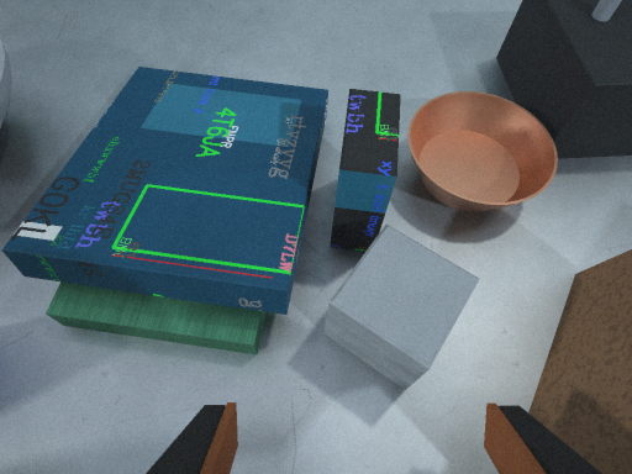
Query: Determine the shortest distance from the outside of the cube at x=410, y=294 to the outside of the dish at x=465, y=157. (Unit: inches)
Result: 1.3in
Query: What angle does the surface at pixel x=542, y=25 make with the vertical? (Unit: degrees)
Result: 0 deg
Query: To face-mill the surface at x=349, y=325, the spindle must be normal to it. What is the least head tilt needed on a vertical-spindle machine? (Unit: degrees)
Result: 90 deg
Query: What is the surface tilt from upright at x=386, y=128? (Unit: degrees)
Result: 90 deg
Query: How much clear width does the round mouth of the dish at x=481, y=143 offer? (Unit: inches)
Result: 2.3in
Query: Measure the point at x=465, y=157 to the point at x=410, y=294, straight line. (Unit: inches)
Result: 3.6in
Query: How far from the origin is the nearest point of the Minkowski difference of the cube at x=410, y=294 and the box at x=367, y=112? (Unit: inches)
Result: 0.2in
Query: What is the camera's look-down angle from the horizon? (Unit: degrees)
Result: 60 deg
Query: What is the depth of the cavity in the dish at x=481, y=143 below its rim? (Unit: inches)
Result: 0.6in
